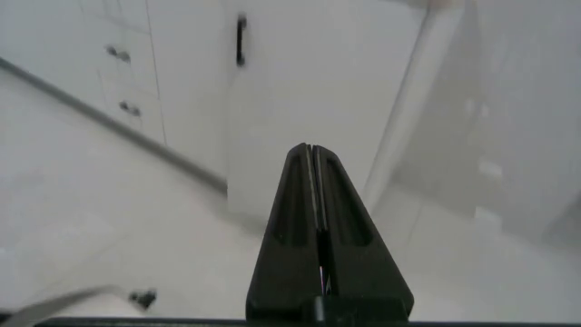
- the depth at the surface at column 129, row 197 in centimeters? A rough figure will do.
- 110 cm.
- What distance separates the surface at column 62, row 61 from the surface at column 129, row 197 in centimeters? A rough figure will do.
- 79 cm.
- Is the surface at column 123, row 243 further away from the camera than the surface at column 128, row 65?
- No.
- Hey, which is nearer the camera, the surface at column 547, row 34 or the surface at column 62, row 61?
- The surface at column 547, row 34.
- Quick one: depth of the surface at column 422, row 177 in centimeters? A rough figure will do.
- 135 cm.
